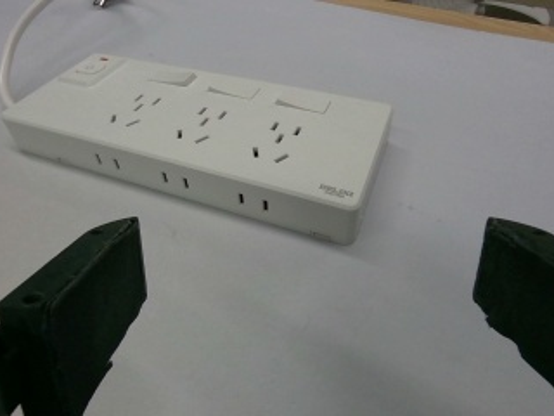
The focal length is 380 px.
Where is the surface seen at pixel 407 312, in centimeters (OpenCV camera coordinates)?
(5.2, 4.2, 15.0)

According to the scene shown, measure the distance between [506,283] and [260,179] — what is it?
111mm

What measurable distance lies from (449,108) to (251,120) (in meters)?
0.14

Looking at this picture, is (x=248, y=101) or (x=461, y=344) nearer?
(x=461, y=344)

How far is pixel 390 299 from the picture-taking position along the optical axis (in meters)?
0.15

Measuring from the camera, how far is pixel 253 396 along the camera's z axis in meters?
0.13

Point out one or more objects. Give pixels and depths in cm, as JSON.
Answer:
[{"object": "strip", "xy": [203, 137], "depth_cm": 19.4}]

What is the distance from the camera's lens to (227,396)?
5.14 inches

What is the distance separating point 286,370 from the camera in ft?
0.45

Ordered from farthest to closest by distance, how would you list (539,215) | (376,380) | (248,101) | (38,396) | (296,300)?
(248,101) > (539,215) > (296,300) > (376,380) > (38,396)

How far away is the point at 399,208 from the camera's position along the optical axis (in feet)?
0.62

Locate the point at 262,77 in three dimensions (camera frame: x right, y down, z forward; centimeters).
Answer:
(-1.1, -10.0, 28.7)

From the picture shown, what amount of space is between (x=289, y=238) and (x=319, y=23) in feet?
0.85

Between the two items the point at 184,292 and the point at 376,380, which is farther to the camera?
the point at 184,292

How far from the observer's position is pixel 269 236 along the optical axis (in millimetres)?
180

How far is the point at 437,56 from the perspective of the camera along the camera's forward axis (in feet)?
0.99

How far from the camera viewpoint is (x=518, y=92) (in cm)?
26.1
